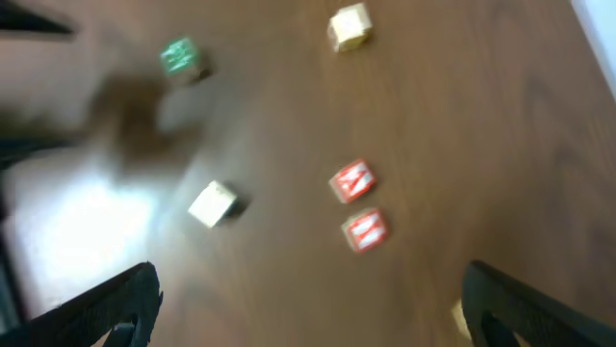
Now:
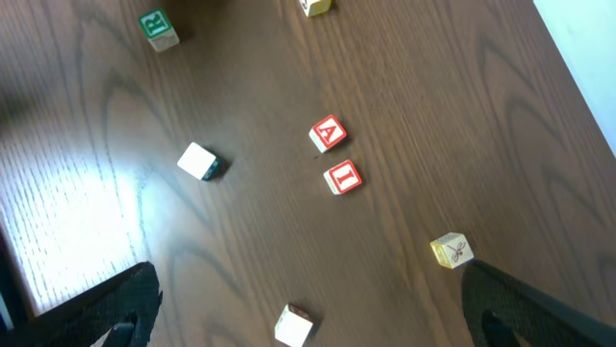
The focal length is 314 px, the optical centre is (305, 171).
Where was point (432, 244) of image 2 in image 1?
[454, 311]
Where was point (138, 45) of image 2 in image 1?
[158, 77]
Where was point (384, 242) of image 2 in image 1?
[404, 302]
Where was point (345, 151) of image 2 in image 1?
[368, 200]
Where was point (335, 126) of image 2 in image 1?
[358, 178]
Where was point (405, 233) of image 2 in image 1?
[428, 294]
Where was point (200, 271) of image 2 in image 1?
[208, 319]
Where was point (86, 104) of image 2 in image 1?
[103, 138]
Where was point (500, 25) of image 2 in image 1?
[552, 65]
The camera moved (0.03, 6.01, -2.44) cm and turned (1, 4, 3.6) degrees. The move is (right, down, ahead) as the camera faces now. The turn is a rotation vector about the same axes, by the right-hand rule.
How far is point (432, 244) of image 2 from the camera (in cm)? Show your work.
Match in image 1: (454, 311)
Lens distortion: small
Without the rotation = (454, 311) rotated by (-1, -4, -3.6) degrees = (437, 304)
Parallax in y = 304 − 244 = 60 px
Pixels from centre = 304 − 171 = 133 px
Depth = (focal length × move down − pixels from centre × move ahead) ÷ parallax = (314 × 6.01 − 133 × (-2.44)) ÷ 60 = (1887.14 − (-324.52)) ÷ 60 = 2211.66 ÷ 60 = 36.9 cm
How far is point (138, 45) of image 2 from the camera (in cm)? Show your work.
Match in image 1: (158, 77)
Lens distortion: small
Without the rotation = (158, 77) rotated by (-1, -4, -3.6) degrees = (125, 90)
Parallax in y = 90 − 45 = 45 px
Pixels from centre = 90 − 171 = -81 px
Depth = (focal length × move down − pixels from centre × move ahead) ÷ parallax = (314 × 6.01 − (-81) × (-2.44)) ÷ 45 = (1887.14 − 197.64) ÷ 45 = 1689.5 ÷ 45 = 37.5 cm
